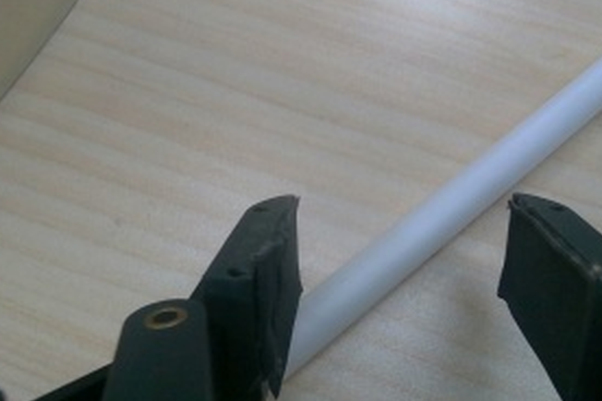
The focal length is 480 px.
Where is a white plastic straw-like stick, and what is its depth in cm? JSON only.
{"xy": [358, 286], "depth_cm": 11.6}
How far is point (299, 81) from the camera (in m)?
0.147
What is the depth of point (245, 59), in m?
0.149
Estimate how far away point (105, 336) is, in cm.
11.4
